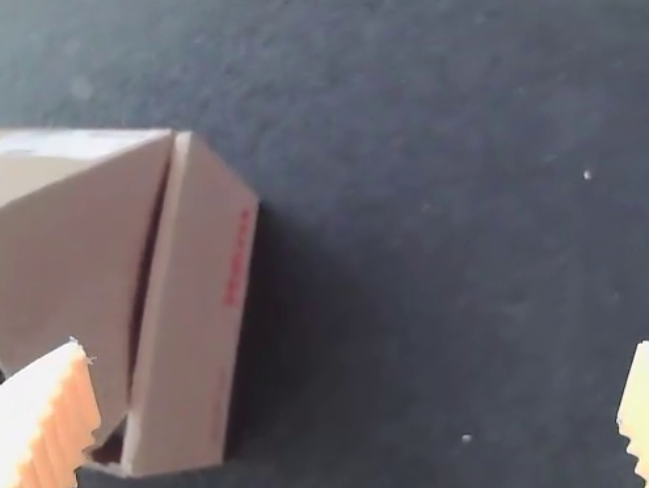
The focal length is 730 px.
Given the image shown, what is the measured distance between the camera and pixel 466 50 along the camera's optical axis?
1.109 ft

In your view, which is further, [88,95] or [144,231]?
[88,95]

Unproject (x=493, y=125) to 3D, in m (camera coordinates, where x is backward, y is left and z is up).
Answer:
(-0.325, -0.078, 0.055)

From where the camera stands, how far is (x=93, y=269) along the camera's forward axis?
0.220 m

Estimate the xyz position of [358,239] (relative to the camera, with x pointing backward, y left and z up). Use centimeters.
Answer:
(-32.6, -1.5, 0.2)

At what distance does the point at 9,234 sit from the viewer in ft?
0.592

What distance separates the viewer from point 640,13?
0.324m

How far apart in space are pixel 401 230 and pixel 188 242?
10.2 cm

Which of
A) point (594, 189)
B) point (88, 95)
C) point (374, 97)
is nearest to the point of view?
point (594, 189)

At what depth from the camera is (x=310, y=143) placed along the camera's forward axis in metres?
0.343

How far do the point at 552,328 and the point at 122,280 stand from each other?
178 mm

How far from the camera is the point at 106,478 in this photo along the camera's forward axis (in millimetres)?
324

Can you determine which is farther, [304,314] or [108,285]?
[304,314]

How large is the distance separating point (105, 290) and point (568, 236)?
0.644ft

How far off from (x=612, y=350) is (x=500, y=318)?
0.053m

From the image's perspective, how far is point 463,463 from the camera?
0.955ft

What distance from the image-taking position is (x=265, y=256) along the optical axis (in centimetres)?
33.3

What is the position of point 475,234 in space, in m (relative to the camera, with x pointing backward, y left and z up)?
(-0.315, -0.066, 0.004)

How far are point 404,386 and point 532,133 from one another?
12.9 centimetres

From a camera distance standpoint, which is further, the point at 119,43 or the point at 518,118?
the point at 119,43

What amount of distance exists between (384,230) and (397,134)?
47mm

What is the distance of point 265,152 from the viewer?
346 mm

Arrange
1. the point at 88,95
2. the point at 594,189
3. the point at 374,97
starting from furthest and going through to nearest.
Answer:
the point at 88,95 → the point at 374,97 → the point at 594,189
